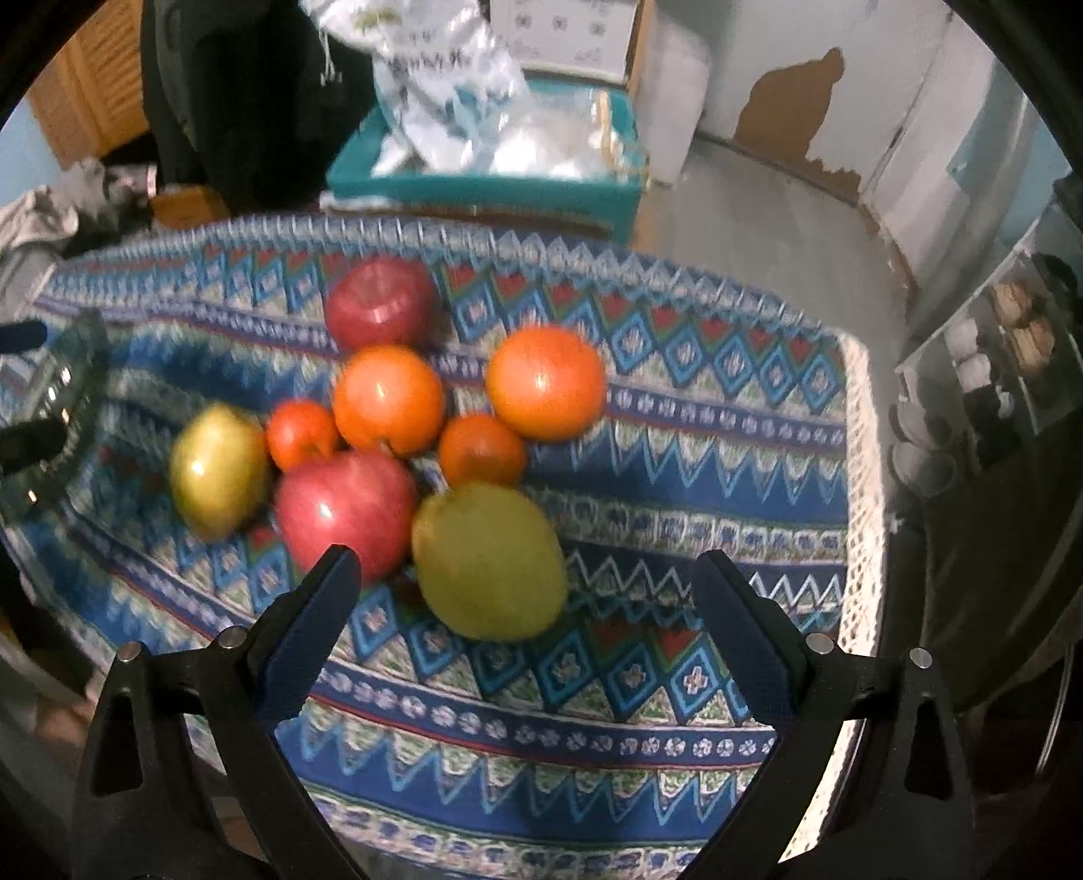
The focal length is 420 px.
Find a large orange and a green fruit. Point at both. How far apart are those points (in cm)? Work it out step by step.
Large orange: at (547, 380), depth ~ 20.4 cm
Green fruit: at (487, 551), depth ~ 16.5 cm
Offset across the image ~ 7.9 cm
Depth offset = 20.4 - 16.5 = 3.9 cm
Straight-line distance = sqrt(offset across the image**2 + depth offset**2) = sqrt(7.9**2 + 3.9**2) = 8.8 cm
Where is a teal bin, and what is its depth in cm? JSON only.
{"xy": [603, 206], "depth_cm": 38.0}
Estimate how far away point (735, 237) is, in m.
0.860
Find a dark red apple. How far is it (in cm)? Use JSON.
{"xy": [389, 300], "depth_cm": 21.2}
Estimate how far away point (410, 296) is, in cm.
21.5
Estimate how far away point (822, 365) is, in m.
0.242
